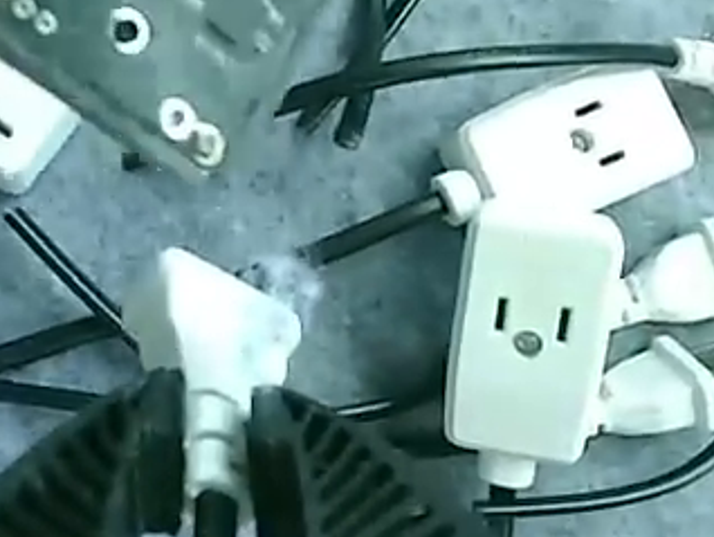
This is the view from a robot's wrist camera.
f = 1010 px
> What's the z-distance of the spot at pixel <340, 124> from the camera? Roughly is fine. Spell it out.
Twenty-three centimetres.
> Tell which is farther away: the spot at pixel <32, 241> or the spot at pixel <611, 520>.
The spot at pixel <611, 520>.
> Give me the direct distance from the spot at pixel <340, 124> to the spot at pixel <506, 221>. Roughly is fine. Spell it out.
Five centimetres.
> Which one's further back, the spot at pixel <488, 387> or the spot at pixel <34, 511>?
The spot at pixel <488, 387>.
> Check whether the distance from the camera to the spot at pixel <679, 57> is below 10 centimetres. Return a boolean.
False
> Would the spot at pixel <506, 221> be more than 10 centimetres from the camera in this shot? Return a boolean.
True
